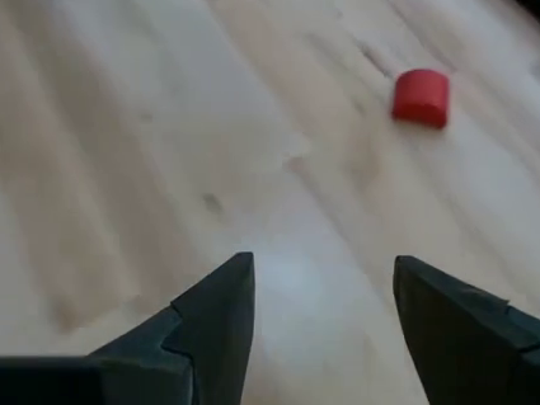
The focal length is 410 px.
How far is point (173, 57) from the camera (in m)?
0.295
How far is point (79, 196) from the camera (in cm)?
24.5
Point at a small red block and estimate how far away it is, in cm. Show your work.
Location: (422, 85)
Endpoints: (393, 94), (448, 101)
Size in the image = √((448 − 393)² + (101 − 94)²) = 55 px
True size ≈ 3.6 cm
Depth = focal length × true size / size in the image = 410 × 3.6 / 55 = 26.8 cm
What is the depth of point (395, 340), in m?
0.222
